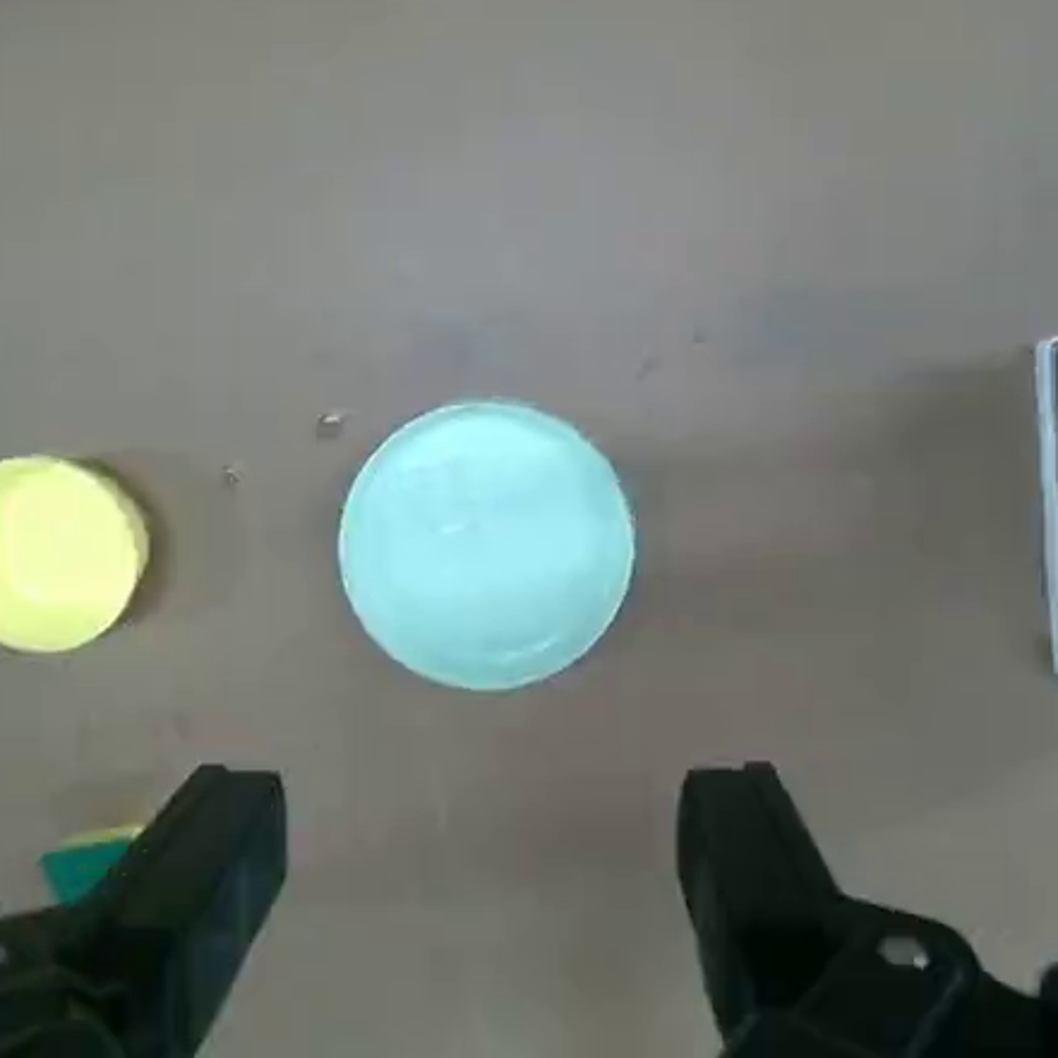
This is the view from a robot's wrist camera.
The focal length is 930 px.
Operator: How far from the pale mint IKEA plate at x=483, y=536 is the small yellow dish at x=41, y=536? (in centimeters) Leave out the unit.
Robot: 28.2
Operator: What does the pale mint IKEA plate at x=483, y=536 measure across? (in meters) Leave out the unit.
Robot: 0.185
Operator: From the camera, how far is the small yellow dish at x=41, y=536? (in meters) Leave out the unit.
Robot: 0.591
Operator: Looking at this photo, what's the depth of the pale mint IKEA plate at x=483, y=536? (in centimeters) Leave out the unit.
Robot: 59.9
